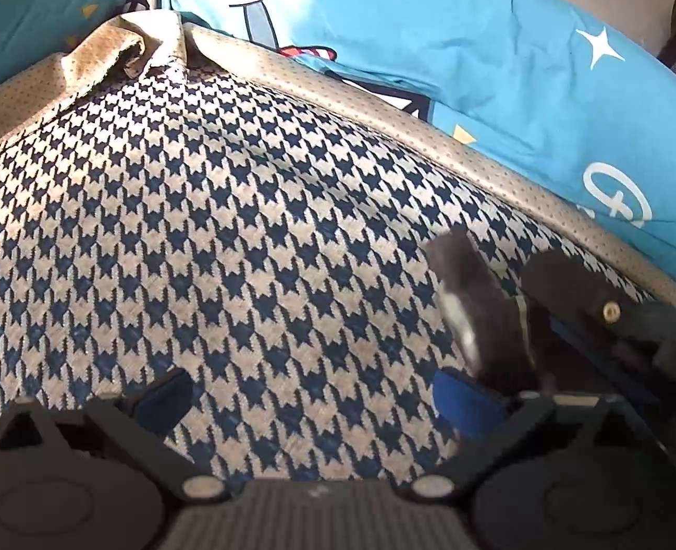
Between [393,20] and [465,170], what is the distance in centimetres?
15.2

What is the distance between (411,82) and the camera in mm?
315

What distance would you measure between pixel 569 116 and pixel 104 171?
0.38 metres

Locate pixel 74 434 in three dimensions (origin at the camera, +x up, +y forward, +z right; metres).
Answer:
(-0.039, 0.072, -0.063)

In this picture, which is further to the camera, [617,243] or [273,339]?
[617,243]

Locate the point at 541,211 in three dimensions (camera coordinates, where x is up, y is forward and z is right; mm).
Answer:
(55, 298, 175)

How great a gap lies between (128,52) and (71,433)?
0.40 metres

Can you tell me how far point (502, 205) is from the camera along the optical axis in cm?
29.6

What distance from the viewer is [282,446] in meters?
0.18

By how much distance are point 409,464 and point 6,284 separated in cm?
27.2

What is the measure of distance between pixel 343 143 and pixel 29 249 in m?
0.25

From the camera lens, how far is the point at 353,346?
0.711 feet

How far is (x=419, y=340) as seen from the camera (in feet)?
0.74

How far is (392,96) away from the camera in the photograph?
12.56 inches

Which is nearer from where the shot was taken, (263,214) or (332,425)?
(332,425)

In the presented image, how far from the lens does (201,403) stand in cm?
18.5

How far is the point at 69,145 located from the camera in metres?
0.26

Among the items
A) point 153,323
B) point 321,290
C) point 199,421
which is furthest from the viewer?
point 321,290

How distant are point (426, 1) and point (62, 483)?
38.0 centimetres

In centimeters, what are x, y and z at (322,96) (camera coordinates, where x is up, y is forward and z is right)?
(15.8, 31.9, -1.2)

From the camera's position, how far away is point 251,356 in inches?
8.07

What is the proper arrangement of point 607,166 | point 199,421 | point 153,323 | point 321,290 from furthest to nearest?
point 607,166 > point 321,290 > point 153,323 > point 199,421
